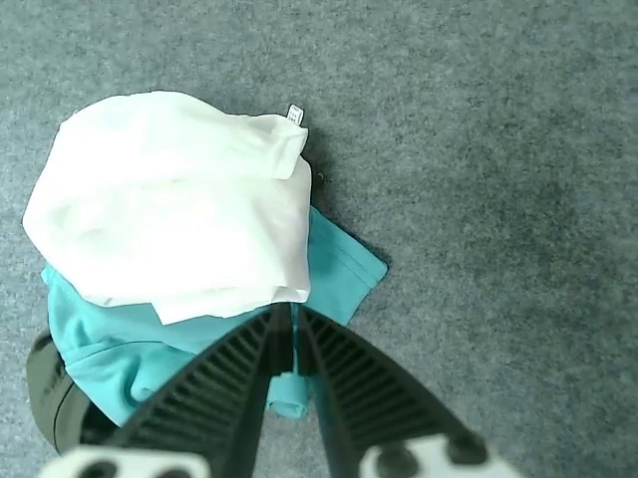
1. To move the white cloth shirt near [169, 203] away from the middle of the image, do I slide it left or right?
Left.
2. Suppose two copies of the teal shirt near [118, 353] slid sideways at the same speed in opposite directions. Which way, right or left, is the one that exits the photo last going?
Right.
